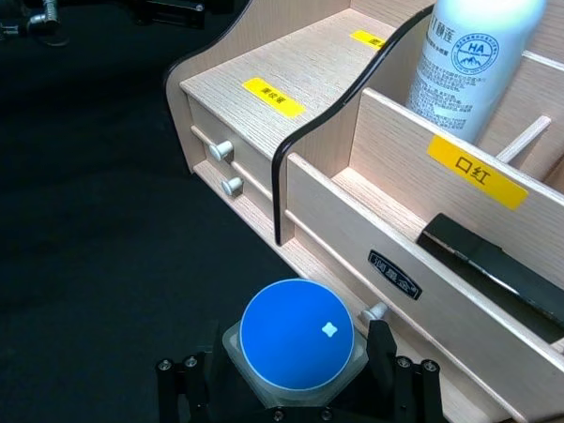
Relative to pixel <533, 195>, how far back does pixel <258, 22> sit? Around 106mm
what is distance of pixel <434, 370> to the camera Around 131mm
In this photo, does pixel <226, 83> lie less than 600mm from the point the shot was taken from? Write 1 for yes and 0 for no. 1
